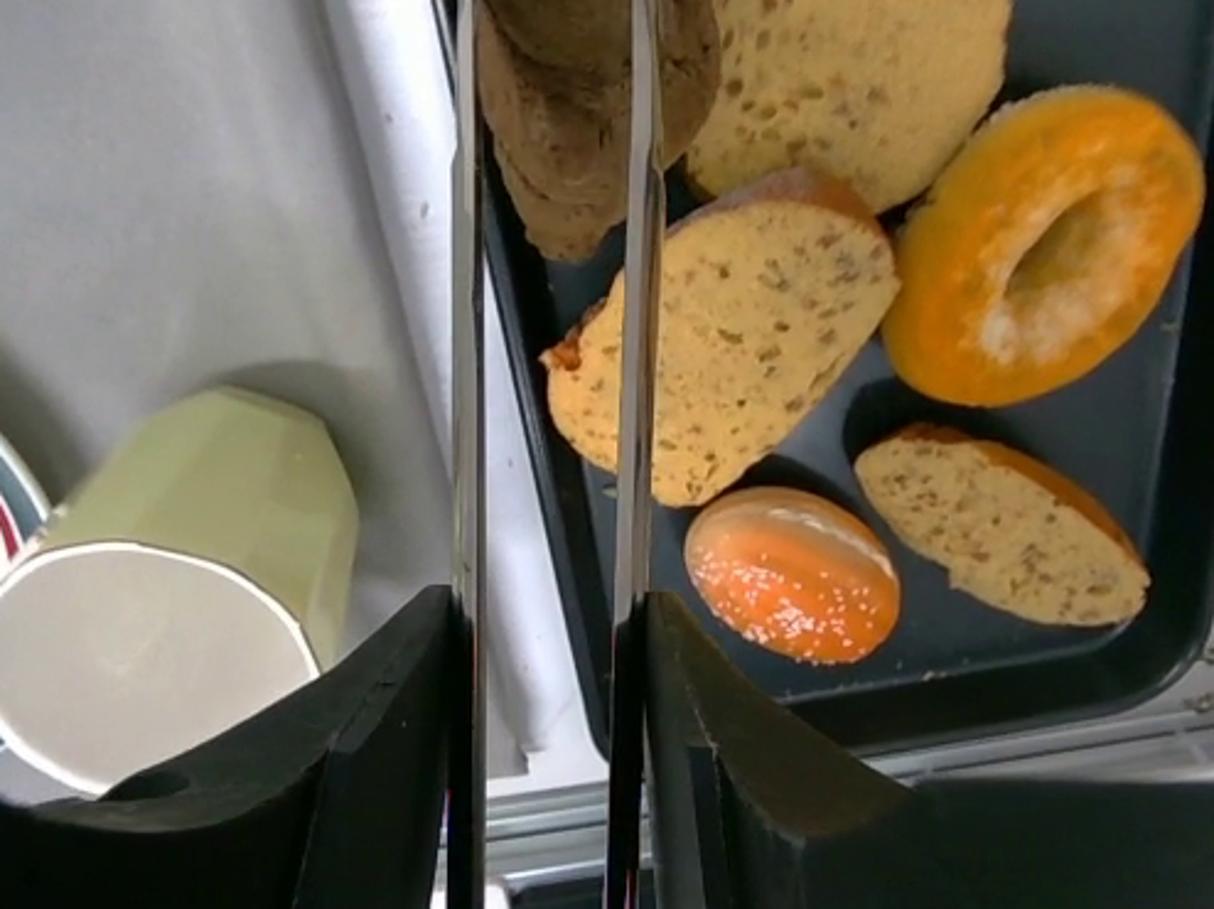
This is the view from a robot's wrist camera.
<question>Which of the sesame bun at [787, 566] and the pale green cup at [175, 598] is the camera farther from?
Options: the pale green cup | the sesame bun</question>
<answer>the sesame bun</answer>
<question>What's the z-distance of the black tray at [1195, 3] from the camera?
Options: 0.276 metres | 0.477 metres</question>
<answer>0.276 metres</answer>
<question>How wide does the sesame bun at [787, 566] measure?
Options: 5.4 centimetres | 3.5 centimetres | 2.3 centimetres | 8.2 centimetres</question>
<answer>5.4 centimetres</answer>
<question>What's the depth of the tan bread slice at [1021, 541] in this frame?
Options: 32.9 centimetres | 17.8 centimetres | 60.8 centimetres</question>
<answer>32.9 centimetres</answer>
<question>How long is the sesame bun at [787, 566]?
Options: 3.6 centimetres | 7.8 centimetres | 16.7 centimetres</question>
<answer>7.8 centimetres</answer>
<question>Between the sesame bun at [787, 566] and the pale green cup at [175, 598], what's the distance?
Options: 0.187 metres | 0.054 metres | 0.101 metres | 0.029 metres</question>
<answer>0.187 metres</answer>
